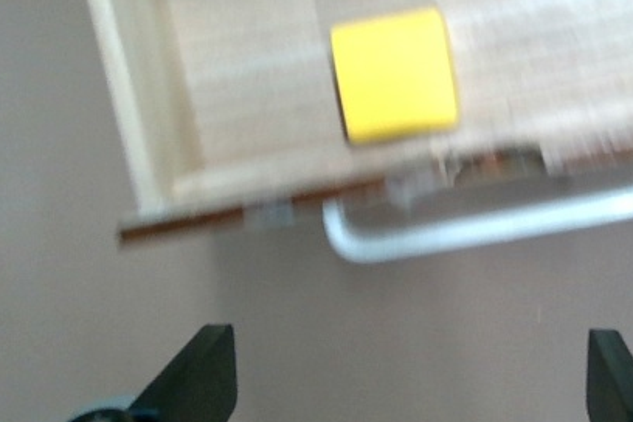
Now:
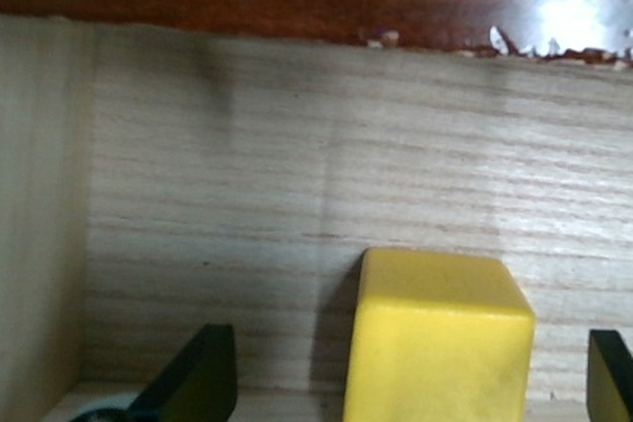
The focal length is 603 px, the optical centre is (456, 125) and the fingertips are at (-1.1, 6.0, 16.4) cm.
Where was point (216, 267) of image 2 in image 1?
[264, 75]
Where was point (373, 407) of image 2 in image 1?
[355, 97]
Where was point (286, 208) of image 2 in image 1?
[296, 24]
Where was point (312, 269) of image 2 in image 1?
[322, 59]
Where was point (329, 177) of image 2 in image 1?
out of view
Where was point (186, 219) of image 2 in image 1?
[238, 49]
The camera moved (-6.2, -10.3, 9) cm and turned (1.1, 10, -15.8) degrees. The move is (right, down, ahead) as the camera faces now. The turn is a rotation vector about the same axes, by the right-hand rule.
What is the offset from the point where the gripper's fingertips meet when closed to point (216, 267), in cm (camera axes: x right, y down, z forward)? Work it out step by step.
In image 1: (264, 75)
Lens distortion: small
Corrected for the turn = (264, 75) rotated by (-1.1, -10, 15.8) degrees = (163, 14)
Disparity in y = 14 - 267 = -253 px
Pixels from centre = 14 - 125 = -111 px
Depth = (focal length * move down - pixels from centre * move ahead) / disparity = (603 * (-10.3) - (-111) * 9) / (-253) = (-6210.9 - (-999)) / (-253) = -5211.9 / (-253) = 20.6 cm
Right of the camera = (x - centre x) * depth / focal length = (216 - 456) * 20.6 / 603 = -8.2 cm
Down from the camera = (y - centre y) * depth / focal length = (267 - 125) * 20.6 / 603 = 4.9 cm
From the fingertips = (right, down, depth) - fingertips = (-8.2, 4.9, 20.6) - (-1.1, 6.0, 16.4) = (-7.1, -1.1, 4.2) cm
Would closing now pinch that exact spot? no
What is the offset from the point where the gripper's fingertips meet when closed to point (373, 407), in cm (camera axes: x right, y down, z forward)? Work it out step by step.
In image 1: (355, 97)
Lens distortion: small
Corrected for the turn = (355, 97) rotated by (-1.1, -10, 15.8) degrees = (255, 65)
Disparity in y = 65 - 407 = -342 px
Pixels from centre = 65 - 125 = -60 px
Depth = (focal length * move down - pixels from centre * move ahead) / disparity = (603 * (-10.3) - (-60) * 9) / (-342) = (-6210.9 - (-540)) / (-342) = -5670.9 / (-342) = 16.6 cm
Right of the camera = (x - centre x) * depth / focal length = (373 - 456) * 16.6 / 603 = -2.3 cm
Down from the camera = (y - centre y) * depth / focal length = (407 - 125) * 16.6 / 603 = 7.8 cm
From the fingertips = (right, down, depth) - fingertips = (-2.3, 7.8, 16.6) - (-1.1, 6.0, 16.4) = (-1.2, 1.8, 0.2) cm
Would closing now pinch that exact spot? no
